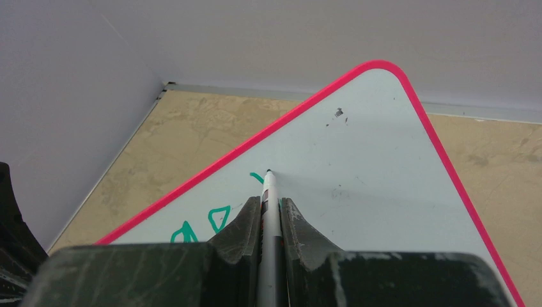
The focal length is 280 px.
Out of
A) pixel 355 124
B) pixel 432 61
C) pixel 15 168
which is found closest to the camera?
pixel 355 124

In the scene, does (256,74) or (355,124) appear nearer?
(355,124)

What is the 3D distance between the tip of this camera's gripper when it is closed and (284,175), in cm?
3.6

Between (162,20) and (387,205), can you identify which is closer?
(387,205)

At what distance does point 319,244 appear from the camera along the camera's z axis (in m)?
0.083

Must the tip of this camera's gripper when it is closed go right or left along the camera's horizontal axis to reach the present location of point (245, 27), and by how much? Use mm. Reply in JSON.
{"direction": "left", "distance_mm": 51}

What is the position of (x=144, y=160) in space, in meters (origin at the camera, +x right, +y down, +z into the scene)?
(-0.296, 0.006, 0.620)

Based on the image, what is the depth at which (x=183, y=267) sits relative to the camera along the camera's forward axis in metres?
0.035

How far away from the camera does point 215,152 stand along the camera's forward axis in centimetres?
55.1

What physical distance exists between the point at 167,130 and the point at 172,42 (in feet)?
0.643

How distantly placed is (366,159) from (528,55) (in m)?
0.307

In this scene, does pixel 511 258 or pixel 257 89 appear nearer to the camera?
pixel 511 258

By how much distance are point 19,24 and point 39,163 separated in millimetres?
273

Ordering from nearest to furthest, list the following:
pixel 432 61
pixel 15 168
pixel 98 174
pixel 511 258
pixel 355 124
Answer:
pixel 355 124 < pixel 511 258 < pixel 432 61 < pixel 15 168 < pixel 98 174

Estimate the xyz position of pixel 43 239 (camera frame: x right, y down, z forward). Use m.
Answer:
(-0.527, 0.185, 0.621)

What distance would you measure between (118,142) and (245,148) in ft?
2.122

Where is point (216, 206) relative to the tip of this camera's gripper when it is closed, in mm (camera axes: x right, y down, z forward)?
(-37, 5, 33)

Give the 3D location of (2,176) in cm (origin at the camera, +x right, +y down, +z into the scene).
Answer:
(-18.6, 1.3, 18.7)

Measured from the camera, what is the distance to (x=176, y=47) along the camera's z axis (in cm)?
62.2

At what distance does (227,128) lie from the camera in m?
0.572

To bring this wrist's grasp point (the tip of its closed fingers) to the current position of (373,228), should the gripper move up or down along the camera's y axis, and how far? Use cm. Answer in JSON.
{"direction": "down", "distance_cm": 2.3}

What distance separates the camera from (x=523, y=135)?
36.3cm

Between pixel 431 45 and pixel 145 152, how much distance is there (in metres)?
0.590

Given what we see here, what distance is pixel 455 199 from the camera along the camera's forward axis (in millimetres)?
192

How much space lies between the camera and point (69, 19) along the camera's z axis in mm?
583

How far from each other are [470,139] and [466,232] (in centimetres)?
24.5

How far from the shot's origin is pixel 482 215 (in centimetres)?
33.1
